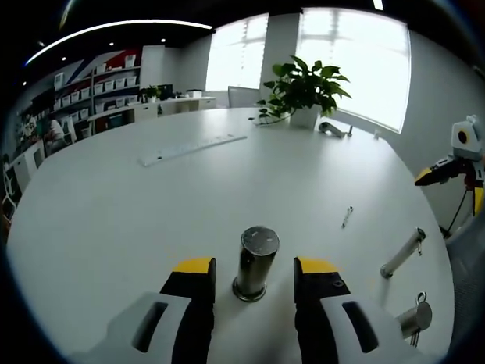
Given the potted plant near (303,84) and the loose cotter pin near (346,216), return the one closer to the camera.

the loose cotter pin

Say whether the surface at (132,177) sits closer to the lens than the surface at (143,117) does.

yes

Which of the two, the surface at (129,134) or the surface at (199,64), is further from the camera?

the surface at (199,64)

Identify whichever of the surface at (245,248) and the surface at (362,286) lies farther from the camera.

the surface at (362,286)

